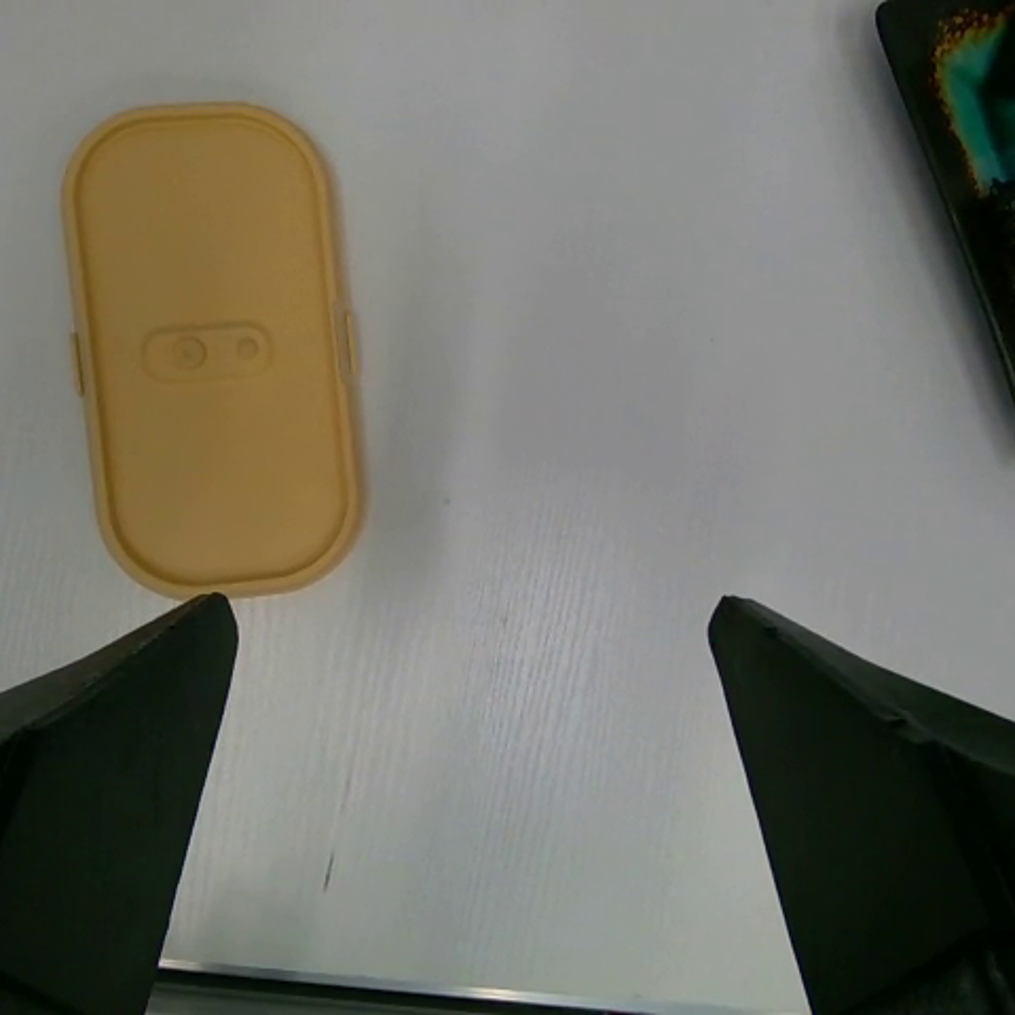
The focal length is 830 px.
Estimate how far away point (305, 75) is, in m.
0.32
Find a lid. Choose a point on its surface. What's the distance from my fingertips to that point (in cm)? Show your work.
Where the fingertips would meet: pixel (478, 622), depth ≈ 14.9 cm
Lid: pixel (216, 343), depth ≈ 31.3 cm
Ahead = object depth - fingertip depth = 31.3 - 14.9 = 16.4 cm
Right of the fingertips ≈ -10.2 cm
Down from the fingertips ≈ -8.5 cm
Total distance = sqrt(ahead^2 + right^2 + down^2) = sqrt(16.4^2 + (-10.2)^2 + (-8.5)^2) = 21.1 cm
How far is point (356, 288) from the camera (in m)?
0.33
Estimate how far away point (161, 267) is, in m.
0.31
